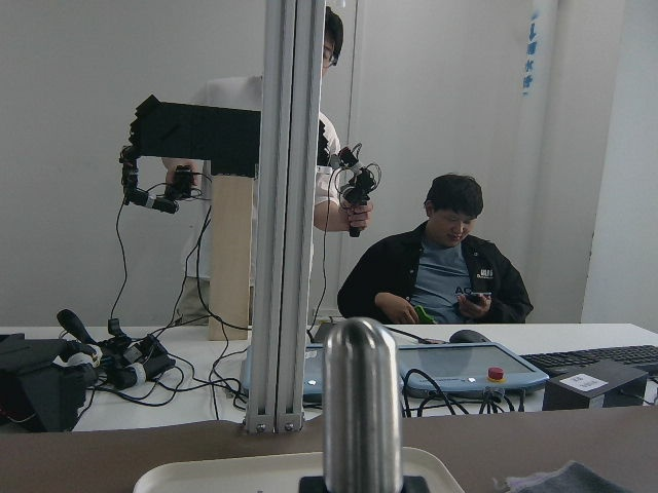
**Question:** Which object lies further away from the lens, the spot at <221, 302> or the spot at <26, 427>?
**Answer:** the spot at <221, 302>

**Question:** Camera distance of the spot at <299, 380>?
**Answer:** 560 millimeters

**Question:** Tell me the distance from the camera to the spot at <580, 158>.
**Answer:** 2119 millimeters

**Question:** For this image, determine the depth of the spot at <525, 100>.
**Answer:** 2288 millimeters

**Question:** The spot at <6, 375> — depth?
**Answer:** 661 millimeters

